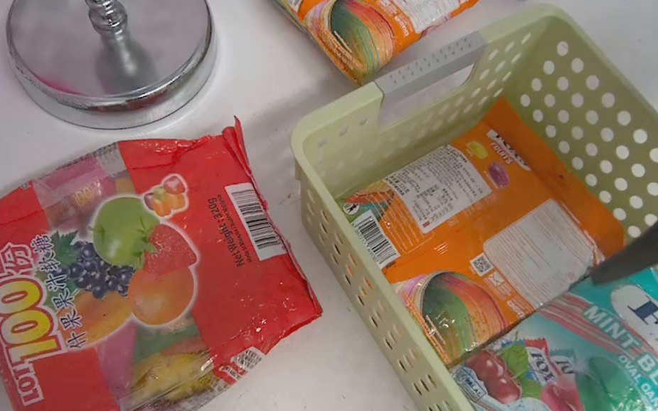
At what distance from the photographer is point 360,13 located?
1.251 ft

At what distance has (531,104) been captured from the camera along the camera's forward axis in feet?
1.192

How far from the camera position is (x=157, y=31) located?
0.359 metres

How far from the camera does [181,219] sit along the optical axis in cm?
26.2

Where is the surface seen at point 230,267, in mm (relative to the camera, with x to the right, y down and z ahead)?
(-54, 33, 257)

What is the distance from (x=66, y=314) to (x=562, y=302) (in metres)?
0.281

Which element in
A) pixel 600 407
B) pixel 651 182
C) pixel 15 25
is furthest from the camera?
pixel 15 25

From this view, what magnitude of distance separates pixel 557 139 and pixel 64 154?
1.153 ft

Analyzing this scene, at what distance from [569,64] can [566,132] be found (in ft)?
0.141

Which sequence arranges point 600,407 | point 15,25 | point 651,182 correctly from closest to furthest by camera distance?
point 600,407
point 651,182
point 15,25

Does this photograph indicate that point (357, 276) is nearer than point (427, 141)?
Yes

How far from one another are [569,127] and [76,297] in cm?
33.0

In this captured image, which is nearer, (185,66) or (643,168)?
(643,168)

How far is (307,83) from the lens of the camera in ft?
1.278

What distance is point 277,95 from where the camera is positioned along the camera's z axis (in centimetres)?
38.1

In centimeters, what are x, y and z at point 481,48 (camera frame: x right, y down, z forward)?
(9.6, -9.1, 31.9)

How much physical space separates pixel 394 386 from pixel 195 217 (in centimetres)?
15.4

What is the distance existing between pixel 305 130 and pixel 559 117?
0.190m

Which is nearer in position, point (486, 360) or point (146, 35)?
point (486, 360)

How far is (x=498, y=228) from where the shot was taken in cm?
32.9

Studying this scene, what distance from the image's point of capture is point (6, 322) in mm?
230

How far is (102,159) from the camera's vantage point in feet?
0.889

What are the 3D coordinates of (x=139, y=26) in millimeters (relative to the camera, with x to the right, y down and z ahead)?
(-141, -122, 359)
